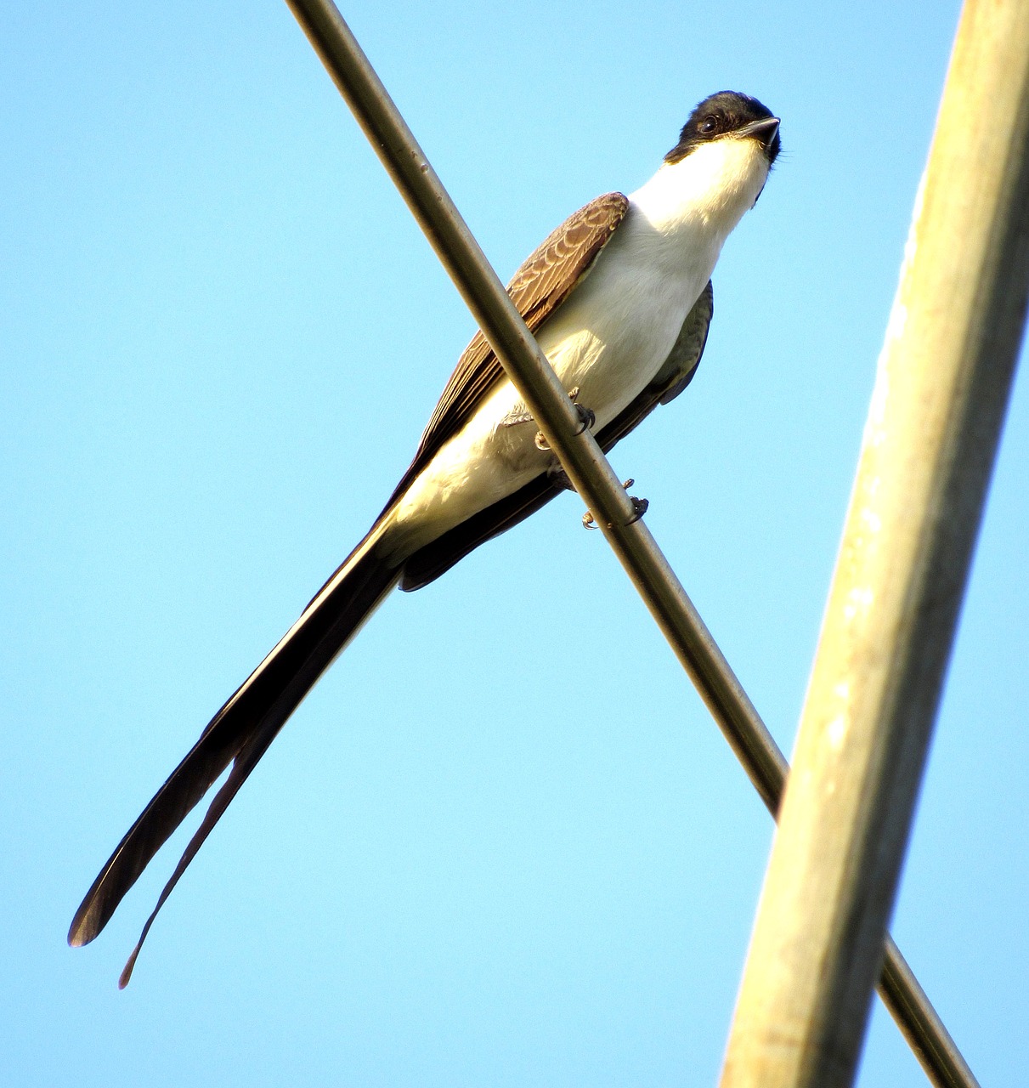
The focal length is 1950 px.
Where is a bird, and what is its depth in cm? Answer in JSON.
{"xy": [492, 443], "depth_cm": 56.8}
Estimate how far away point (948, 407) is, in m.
0.294
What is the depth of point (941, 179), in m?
0.300
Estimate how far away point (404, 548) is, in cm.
57.2
